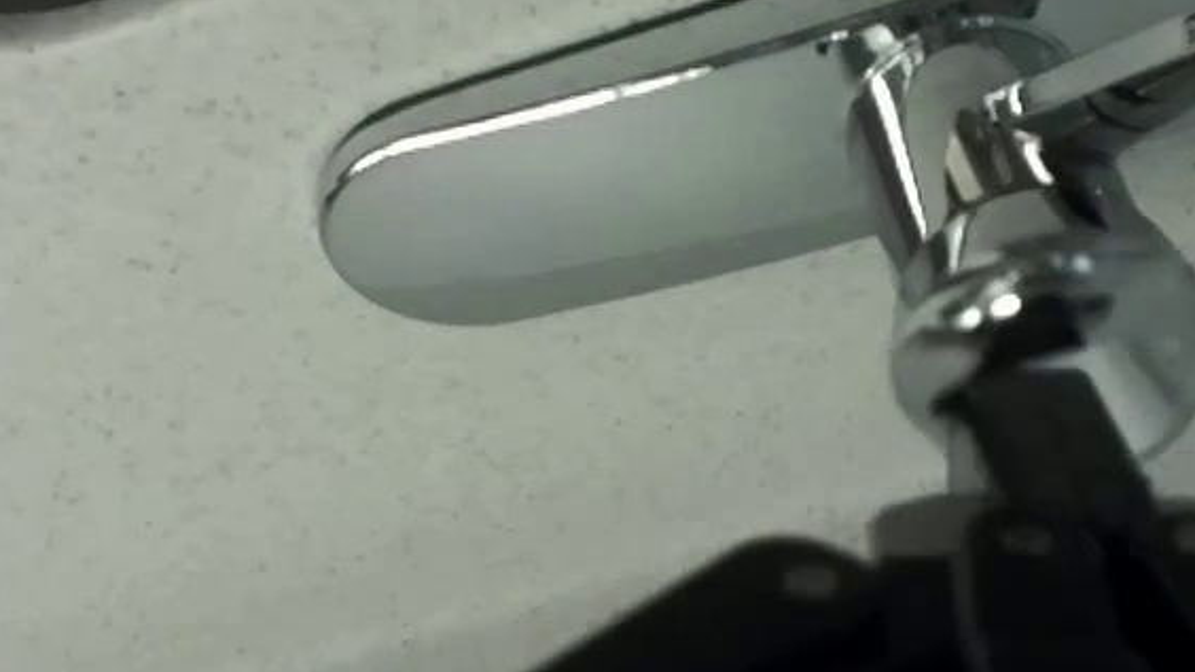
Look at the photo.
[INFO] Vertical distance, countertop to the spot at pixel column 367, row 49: 0.0 in
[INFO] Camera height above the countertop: 9.4 in
